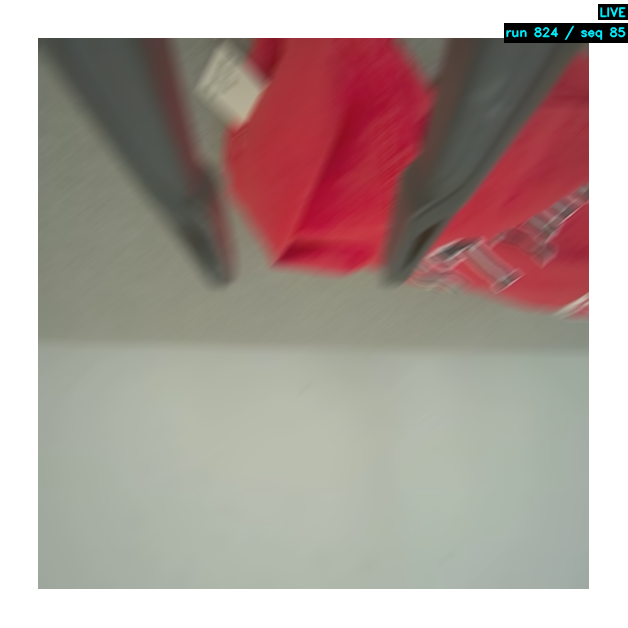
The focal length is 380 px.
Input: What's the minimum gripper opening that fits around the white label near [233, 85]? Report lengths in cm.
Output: 3.1 cm.
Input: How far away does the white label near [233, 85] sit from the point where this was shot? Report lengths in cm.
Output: 19.1 cm.
